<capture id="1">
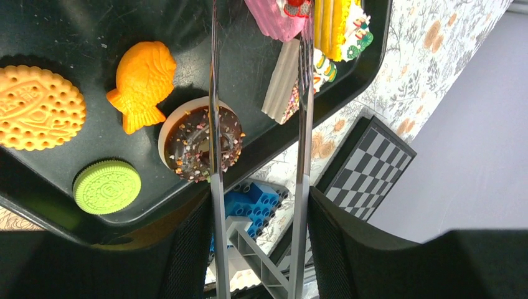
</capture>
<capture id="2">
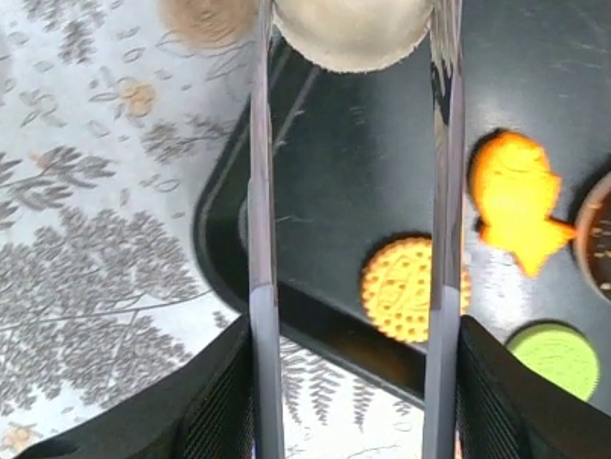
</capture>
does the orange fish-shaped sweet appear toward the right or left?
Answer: right
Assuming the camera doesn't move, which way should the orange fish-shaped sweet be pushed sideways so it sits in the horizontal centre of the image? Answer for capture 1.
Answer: right
